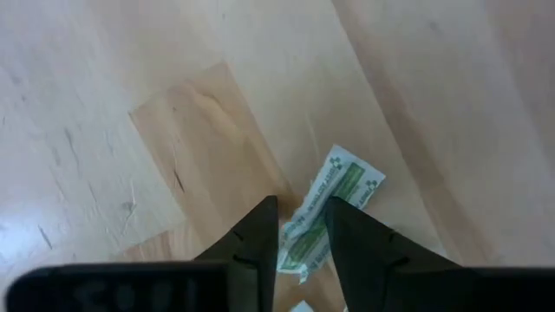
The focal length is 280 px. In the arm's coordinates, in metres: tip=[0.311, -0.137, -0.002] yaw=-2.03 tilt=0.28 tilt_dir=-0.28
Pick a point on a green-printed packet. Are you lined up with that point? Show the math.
Green-printed packet: pixel (349, 179)
Where the gripper would land: (305, 207)
Gap right in the image ~ 0.014 m
Gap up in the image ~ 0.012 m
Image right, in the arm's axes = (cos(yaw), sin(yaw)) = (cos(-2.03), sin(-2.03)) = (-0.443, -0.896)
Image up, in the arm's axes = (-sin(yaw), cos(yaw)) = (0.896, -0.443)
Move = gap right * image right + gap up * image up = 0.014 * (-0.443, -0.896) + 0.012 * (0.896, -0.443) = (0.005, -0.018) m
New position = tip + move = (0.311, -0.137) + (0.005, -0.018) = (0.316, -0.155) m
Distance to move = sqrt(0.005**2 + (-0.018)**2) = 0.019 m
Lined up (within 0.02 m)? 0.019 < 0.02, so yes
